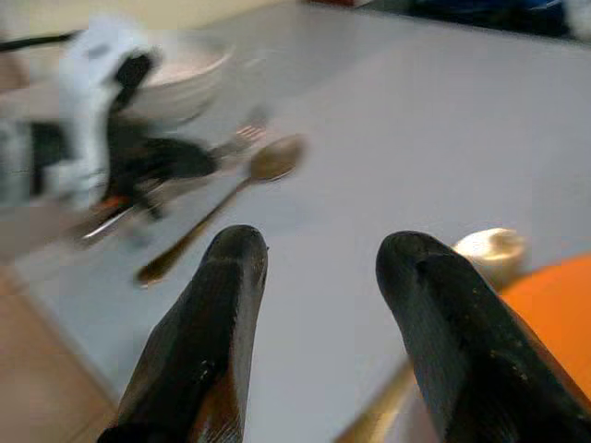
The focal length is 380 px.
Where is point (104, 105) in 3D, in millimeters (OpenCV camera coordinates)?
(-111, -66, 218)

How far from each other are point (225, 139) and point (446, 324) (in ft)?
1.110

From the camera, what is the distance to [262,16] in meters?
0.792

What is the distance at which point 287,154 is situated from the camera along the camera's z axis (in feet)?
1.138

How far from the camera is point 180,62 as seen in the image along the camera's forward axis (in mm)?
434

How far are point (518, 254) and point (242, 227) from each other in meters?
0.213

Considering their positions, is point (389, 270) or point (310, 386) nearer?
point (389, 270)

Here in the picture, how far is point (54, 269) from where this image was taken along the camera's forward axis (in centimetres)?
26.4

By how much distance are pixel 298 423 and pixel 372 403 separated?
38mm

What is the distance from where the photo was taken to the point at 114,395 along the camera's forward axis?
0.647ft

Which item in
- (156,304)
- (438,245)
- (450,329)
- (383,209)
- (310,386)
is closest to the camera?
(450,329)

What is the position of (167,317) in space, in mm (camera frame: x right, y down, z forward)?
(-23, 18, 68)

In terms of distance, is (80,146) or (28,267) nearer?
(80,146)

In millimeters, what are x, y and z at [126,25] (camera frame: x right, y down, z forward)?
(-94, -108, 207)

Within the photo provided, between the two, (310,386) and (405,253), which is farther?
(310,386)

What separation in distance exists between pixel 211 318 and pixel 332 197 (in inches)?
9.85

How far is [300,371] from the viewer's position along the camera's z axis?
20.0cm

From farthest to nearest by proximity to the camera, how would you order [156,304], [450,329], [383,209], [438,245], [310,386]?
[383,209]
[156,304]
[310,386]
[438,245]
[450,329]

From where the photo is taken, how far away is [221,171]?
1.112 ft

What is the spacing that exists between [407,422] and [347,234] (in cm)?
12.9

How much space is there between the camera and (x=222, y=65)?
370 millimetres

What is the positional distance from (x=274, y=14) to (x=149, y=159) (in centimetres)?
67.1

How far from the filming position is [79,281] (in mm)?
256
